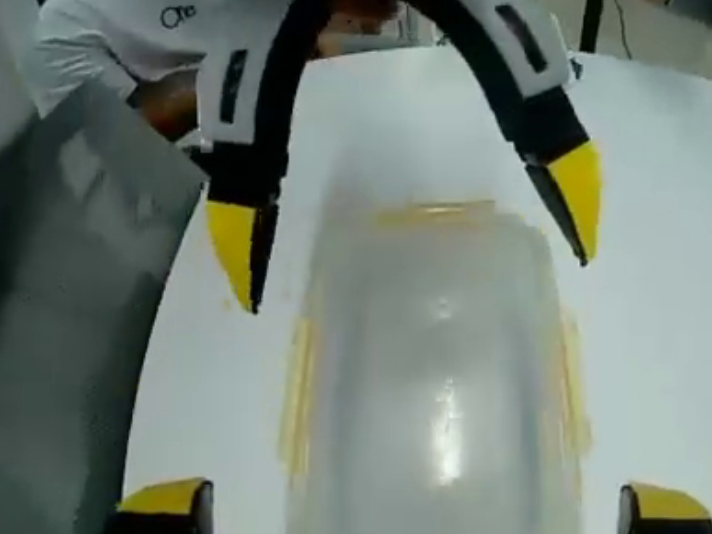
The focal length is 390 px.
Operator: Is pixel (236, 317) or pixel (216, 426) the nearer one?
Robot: pixel (216, 426)
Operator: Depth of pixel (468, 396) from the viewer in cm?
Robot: about 20.1 centimeters
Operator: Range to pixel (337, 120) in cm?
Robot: about 37.3 centimeters
